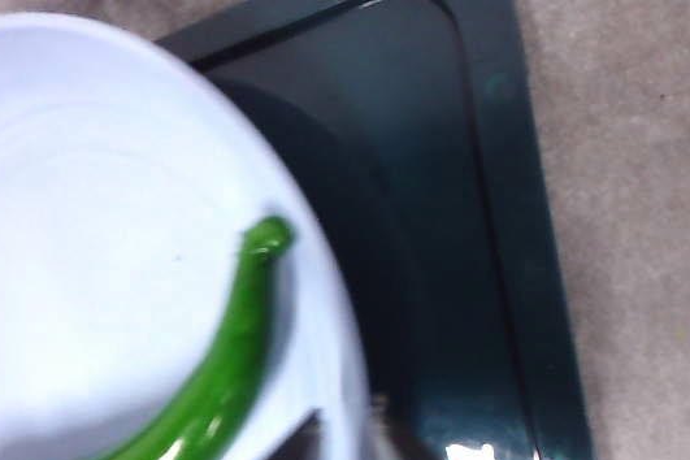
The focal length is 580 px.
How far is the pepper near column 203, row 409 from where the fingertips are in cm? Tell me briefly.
My estimate: 4.1 cm.
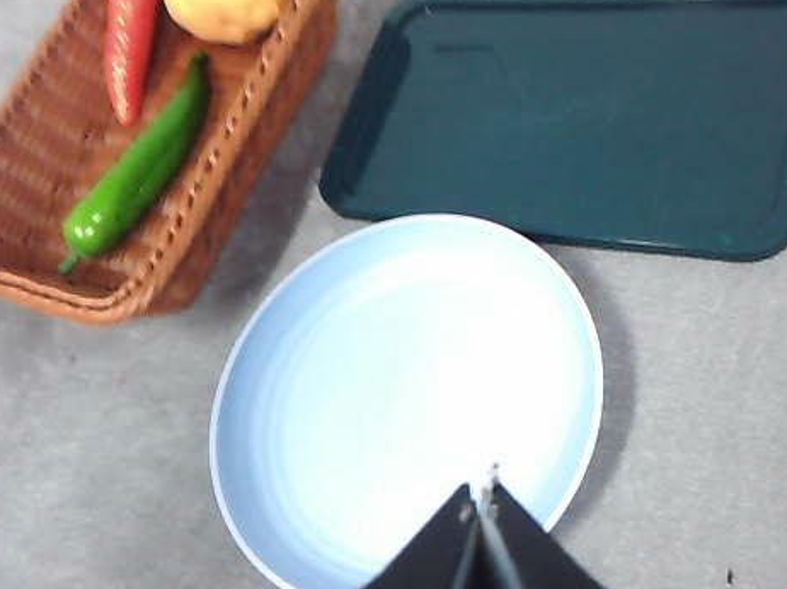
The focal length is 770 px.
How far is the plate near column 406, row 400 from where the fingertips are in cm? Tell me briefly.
My estimate: 26.9 cm.
